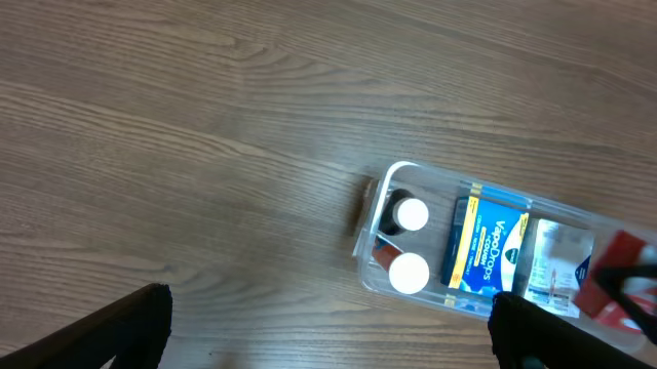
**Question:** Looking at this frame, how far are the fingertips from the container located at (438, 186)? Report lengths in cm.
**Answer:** 36.5

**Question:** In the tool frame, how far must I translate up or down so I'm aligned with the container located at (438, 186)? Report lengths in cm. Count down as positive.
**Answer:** 11.8

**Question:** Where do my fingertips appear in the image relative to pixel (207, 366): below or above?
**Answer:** above

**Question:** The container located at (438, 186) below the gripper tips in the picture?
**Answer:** no

